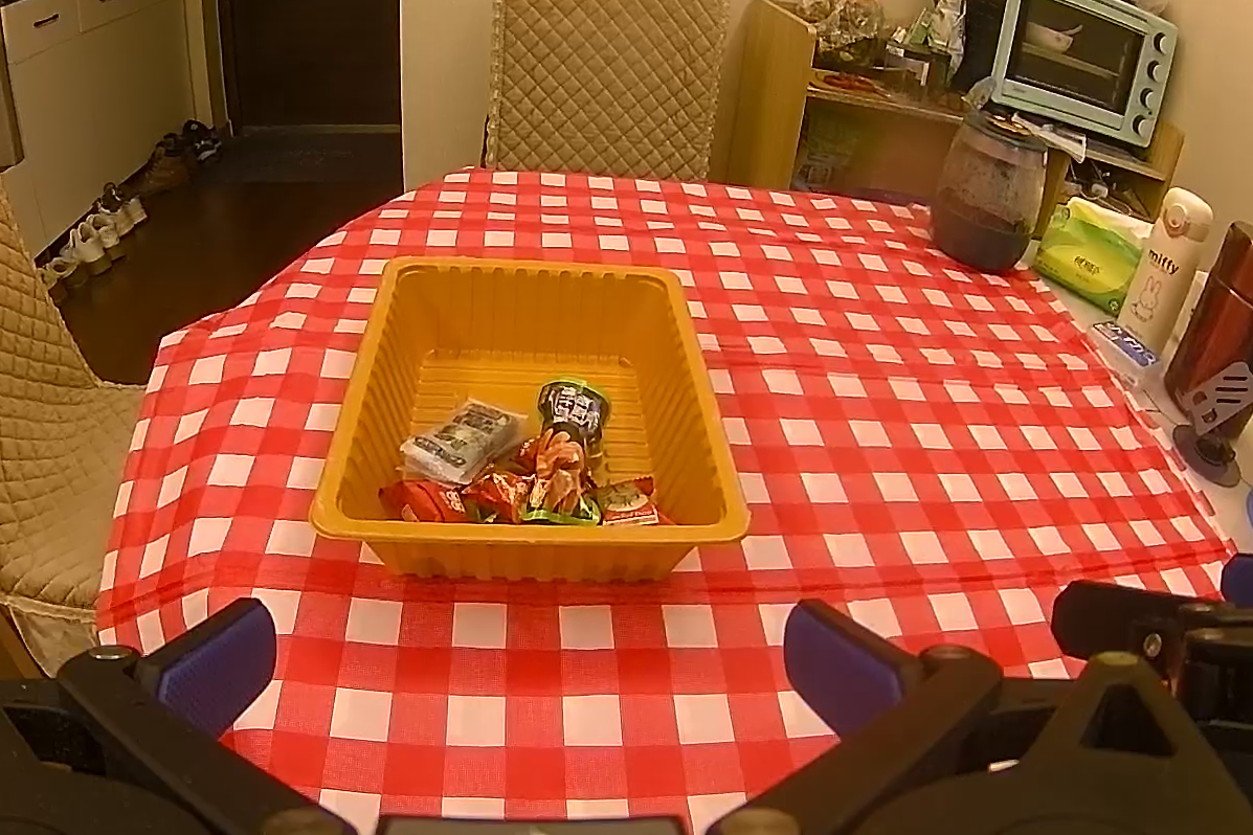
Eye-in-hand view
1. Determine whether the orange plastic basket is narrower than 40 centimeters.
yes
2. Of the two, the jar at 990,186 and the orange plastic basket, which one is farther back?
the jar
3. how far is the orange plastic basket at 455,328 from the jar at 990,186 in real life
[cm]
roughly 60.7 centimeters
